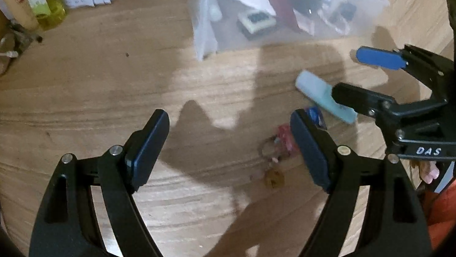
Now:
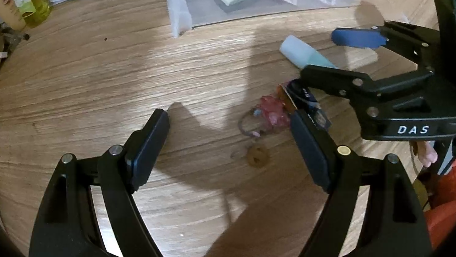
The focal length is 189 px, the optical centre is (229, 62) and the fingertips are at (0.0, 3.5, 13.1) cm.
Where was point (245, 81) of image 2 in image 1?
[265, 109]
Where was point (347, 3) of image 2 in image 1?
[359, 32]
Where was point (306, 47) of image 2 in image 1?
[319, 82]
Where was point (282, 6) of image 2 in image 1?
[300, 35]
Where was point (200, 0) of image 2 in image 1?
[224, 23]
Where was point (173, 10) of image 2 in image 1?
[199, 34]
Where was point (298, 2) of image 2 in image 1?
[314, 31]
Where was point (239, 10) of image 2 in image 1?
[261, 37]
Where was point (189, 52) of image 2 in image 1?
[213, 77]
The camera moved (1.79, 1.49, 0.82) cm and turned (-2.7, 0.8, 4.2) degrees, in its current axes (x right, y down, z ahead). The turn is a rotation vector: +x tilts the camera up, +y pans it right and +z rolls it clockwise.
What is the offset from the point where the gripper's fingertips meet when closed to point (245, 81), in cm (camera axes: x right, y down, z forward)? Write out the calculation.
Same point in image 1: (265, 109)
Lens distortion: small
Without the rotation = (265, 109) rotated by (2.7, -0.8, -4.2) degrees = (265, 97)
Disparity in x = 265 - 245 = 20 px
Pixels from centre = 265 - 229 = 36 px
Depth = (focal length * move right - pixels from centre * move ahead) / disparity = (189 * 1.79 - 36 * 0.82) / 20 = (338.31 - 29.52) / 20 = 308.79 / 20 = 15.4 cm
Right of the camera = (x - centre x) * depth / focal length = (245 - 229) * 15.4 / 189 = 1.3 cm
Down from the camera = (y - centre y) * depth / focal length = (81 - 62) * 15.4 / 189 = 1.5 cm
Offset = (right, down, depth) - fingertips = (1.3, 1.5, 15.4) - (0.0, 3.5, 13.1) = (1.3, -2.0, 2.3) cm
Is that point where the fingertips would close? no
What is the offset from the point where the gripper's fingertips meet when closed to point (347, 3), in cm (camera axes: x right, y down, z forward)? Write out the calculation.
Same point in image 1: (359, 32)
Lens distortion: too large to triangulate
Depth by eye ≈ 22.5 cm
Right of the camera ≈ 16.9 cm
Down from the camera ≈ -8.5 cm
Offset = (right, down, depth) - fingertips = (16.9, -8.5, 22.5) - (0.0, 3.5, 13.1) = (16.9, -12.0, 9.4) cm
Is that point where the fingertips would close? no
